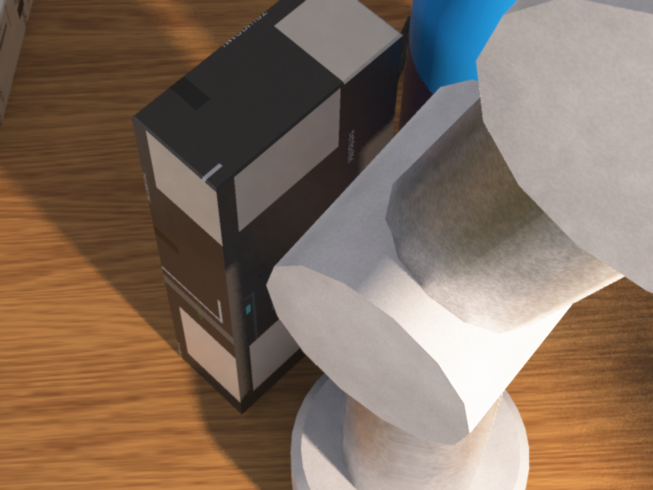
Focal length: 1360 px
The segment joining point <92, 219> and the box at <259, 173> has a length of 0.207 m.
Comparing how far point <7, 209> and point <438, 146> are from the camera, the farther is point <7, 209>.
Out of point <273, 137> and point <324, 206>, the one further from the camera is point <324, 206>.
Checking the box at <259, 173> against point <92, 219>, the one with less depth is the box at <259, 173>.
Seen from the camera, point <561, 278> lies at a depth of 0.302 m.
